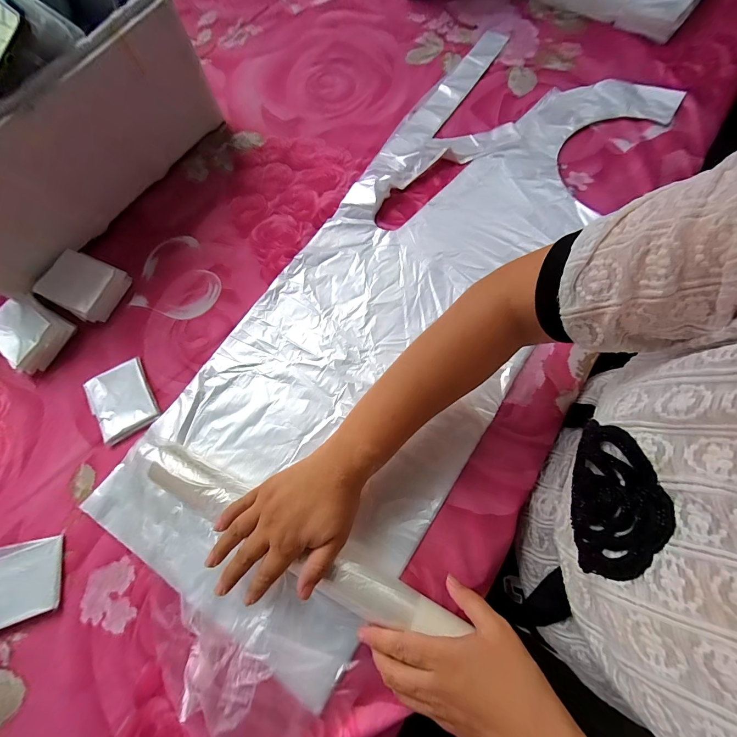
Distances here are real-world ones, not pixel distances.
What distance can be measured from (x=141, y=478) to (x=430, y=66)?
71.0 centimetres

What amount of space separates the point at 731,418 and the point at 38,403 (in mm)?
618

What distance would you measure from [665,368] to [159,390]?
46.8cm

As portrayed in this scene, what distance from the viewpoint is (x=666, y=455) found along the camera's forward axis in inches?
7.86

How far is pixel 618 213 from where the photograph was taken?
8.42 inches

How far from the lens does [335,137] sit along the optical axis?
1.606ft

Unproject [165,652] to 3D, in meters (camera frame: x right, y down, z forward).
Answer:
(-0.184, 0.257, 0.303)

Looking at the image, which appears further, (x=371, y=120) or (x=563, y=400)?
(x=371, y=120)

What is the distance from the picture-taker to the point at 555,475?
337 mm

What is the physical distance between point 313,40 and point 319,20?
57mm

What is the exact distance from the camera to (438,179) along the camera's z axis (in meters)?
0.465

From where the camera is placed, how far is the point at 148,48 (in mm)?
381

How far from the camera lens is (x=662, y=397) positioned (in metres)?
0.212

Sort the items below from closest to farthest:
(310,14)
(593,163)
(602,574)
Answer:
(602,574) → (593,163) → (310,14)

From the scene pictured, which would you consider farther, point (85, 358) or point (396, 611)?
point (85, 358)

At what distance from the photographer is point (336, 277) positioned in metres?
0.424

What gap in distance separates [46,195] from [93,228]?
0.057m

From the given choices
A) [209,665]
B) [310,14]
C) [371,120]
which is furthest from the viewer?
[310,14]

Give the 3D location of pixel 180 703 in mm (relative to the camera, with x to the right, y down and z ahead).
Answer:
(-158, 283, 282)

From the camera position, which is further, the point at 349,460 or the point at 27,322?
the point at 27,322

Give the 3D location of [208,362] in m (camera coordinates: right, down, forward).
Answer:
(-0.189, -0.007, 0.393)

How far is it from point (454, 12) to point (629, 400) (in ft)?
2.270

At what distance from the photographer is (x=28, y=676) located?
308 millimetres
